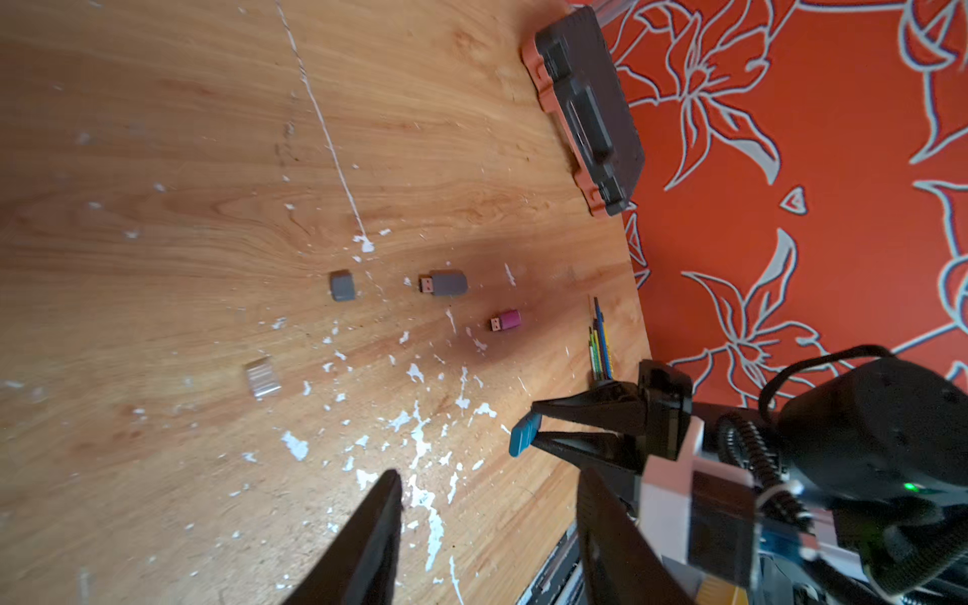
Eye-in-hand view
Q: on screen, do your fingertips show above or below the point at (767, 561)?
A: In the photo, the fingertips are above the point at (767, 561).
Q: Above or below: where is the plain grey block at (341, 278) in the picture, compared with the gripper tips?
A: In the picture, the plain grey block at (341, 278) is above the gripper tips.
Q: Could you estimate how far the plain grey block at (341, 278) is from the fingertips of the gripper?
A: Something like 18.8 cm.
